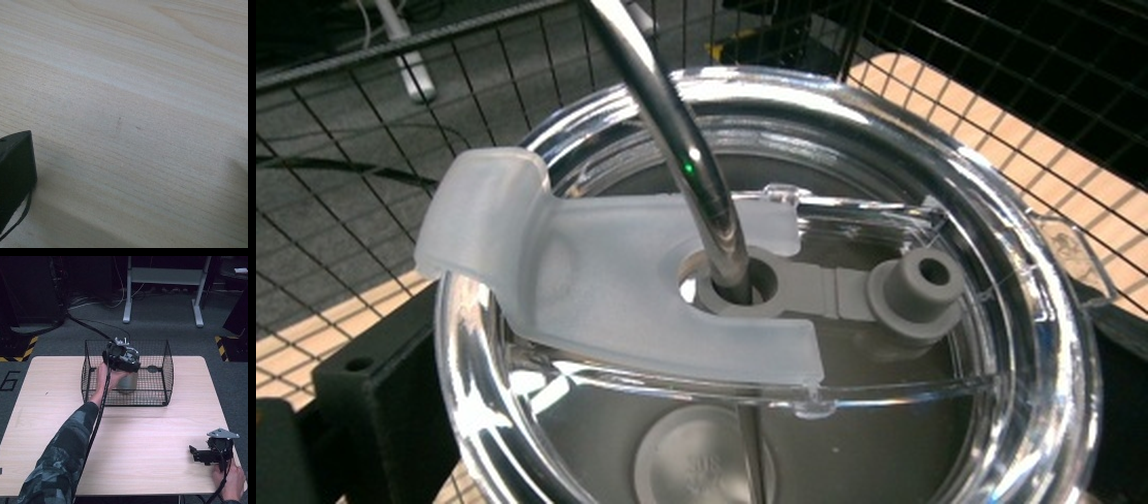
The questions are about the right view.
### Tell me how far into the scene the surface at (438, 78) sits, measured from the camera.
1.47 m.

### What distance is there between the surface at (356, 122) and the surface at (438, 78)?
0.30 m.

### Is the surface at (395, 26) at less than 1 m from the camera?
No.

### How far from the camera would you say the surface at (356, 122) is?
1.28 m.

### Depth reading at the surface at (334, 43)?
1.44 m.

